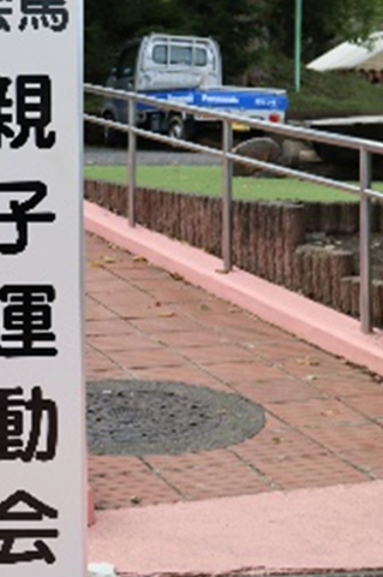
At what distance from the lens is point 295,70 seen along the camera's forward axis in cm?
3239

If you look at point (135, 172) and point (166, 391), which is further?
point (135, 172)

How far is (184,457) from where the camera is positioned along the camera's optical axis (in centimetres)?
566

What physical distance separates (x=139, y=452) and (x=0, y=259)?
1.81 m

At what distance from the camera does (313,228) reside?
351 inches

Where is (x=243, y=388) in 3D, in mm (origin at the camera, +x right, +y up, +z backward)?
(232, -448, -6573)

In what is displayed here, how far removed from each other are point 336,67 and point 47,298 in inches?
1658

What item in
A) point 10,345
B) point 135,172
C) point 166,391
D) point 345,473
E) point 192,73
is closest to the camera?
point 10,345

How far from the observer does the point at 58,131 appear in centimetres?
406

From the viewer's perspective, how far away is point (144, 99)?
985 centimetres

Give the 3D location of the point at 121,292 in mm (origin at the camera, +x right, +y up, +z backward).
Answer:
(-396, -23, -8290)

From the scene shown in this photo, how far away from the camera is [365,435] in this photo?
234 inches

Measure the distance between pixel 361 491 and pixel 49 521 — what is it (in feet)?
4.93

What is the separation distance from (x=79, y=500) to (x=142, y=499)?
3.35 ft

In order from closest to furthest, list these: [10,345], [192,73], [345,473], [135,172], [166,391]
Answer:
[10,345], [345,473], [166,391], [135,172], [192,73]

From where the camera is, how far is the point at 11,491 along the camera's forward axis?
4164 millimetres

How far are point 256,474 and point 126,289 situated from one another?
3.07m

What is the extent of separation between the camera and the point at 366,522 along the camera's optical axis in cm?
499

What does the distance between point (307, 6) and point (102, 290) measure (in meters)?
29.7

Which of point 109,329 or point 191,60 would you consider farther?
point 191,60

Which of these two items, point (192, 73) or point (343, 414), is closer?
point (343, 414)

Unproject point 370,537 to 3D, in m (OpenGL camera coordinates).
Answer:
(0.59, -0.81, -4.83)

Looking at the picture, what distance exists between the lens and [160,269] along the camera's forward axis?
9.04 metres
